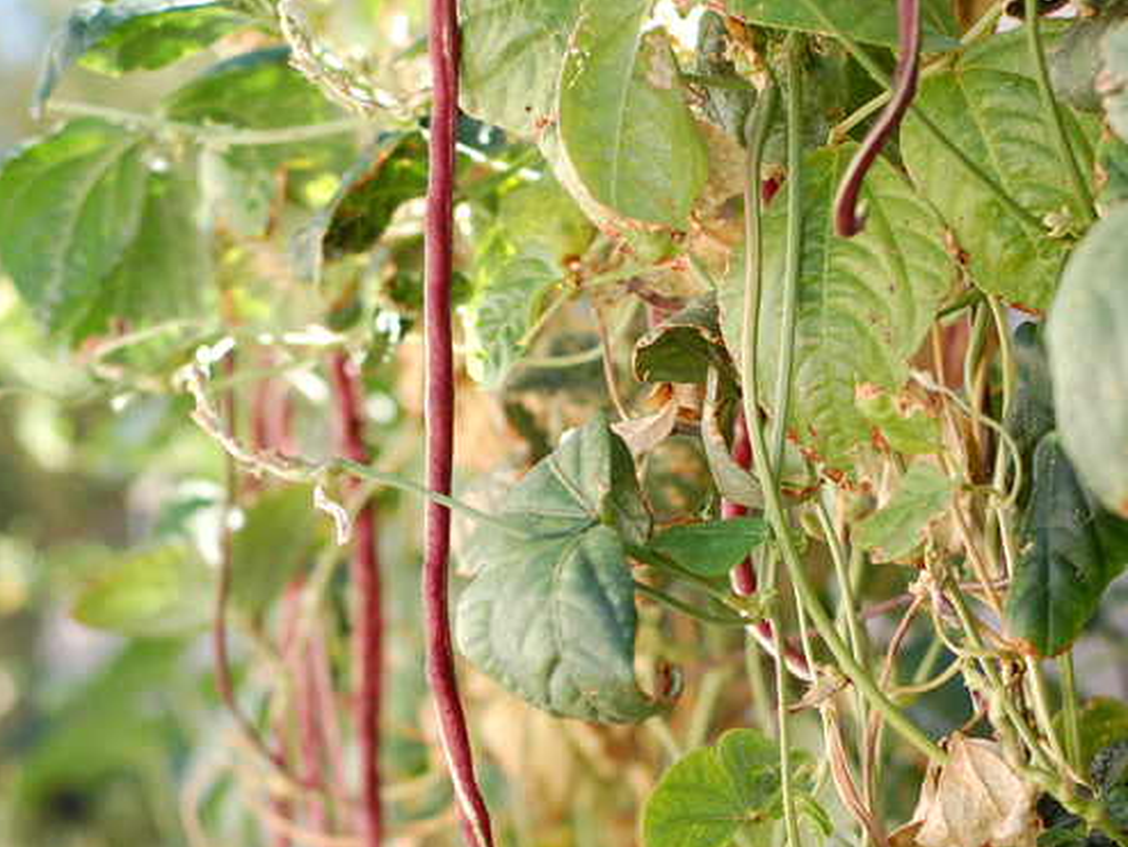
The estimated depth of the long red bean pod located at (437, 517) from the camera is 539 mm.
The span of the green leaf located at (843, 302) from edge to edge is 61 mm.
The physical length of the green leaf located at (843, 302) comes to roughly 89 mm.
